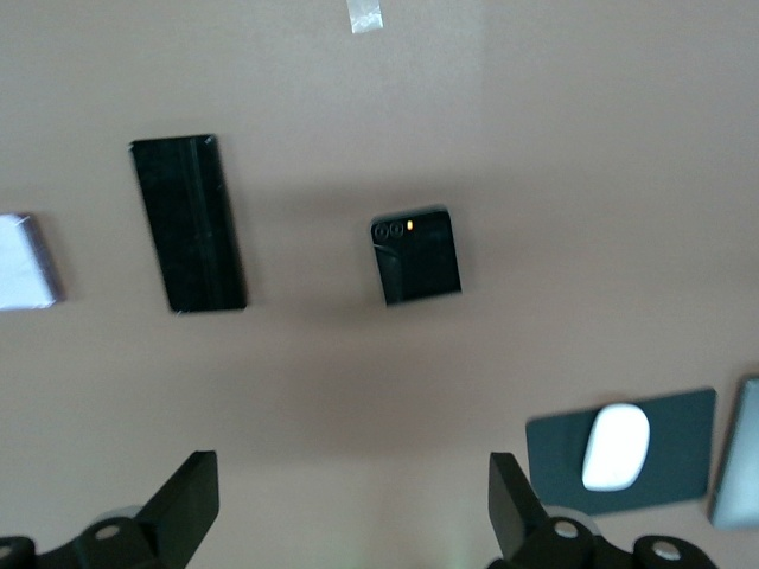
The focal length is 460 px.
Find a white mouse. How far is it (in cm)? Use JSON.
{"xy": [618, 443], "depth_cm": 48.4}
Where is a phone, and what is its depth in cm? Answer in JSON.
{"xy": [415, 249], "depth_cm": 41.3}
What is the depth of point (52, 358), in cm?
45.5
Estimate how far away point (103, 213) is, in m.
0.404
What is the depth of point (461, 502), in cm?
53.3
